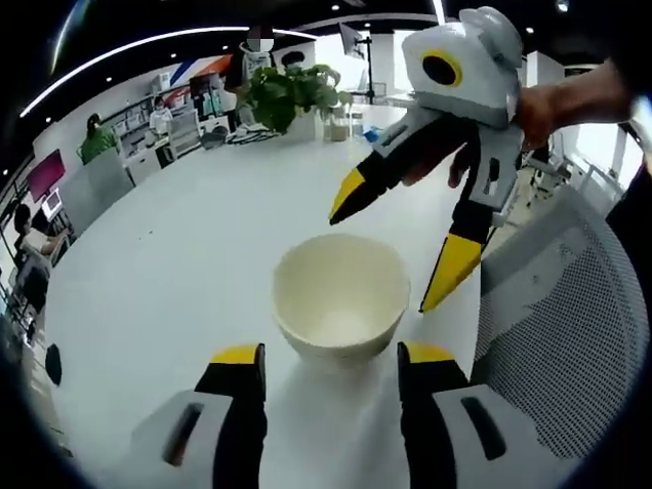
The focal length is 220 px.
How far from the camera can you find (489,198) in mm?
96

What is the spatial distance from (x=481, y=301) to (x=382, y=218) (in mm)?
199

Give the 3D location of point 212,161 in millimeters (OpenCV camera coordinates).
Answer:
(-403, -293, 655)

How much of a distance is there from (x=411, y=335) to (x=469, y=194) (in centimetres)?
15.0

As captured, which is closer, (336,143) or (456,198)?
(456,198)

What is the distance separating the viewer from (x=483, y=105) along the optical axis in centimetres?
8.1

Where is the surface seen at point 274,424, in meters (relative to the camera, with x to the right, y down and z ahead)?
(-0.046, 0.157, 0.137)

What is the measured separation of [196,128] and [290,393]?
9.942 ft

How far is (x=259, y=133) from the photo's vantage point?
2.830ft

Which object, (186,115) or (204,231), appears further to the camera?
(186,115)

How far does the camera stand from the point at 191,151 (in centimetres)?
218.4

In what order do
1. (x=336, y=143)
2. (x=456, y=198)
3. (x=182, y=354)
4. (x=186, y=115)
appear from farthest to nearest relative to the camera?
(x=186, y=115) > (x=336, y=143) > (x=456, y=198) > (x=182, y=354)

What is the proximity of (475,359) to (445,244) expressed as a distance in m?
0.159

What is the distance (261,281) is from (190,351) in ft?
0.416

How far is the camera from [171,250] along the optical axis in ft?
1.037

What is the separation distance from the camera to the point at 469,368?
15.2 cm

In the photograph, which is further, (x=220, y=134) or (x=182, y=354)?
(x=220, y=134)

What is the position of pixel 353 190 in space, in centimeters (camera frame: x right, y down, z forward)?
(2.1, -4.3, 16.6)

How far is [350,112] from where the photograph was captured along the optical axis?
2.139 ft

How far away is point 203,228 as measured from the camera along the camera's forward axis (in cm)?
35.5

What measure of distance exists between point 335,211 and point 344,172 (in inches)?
12.85

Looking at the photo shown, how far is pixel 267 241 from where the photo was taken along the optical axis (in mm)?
316

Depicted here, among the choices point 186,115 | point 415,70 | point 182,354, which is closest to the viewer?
point 415,70
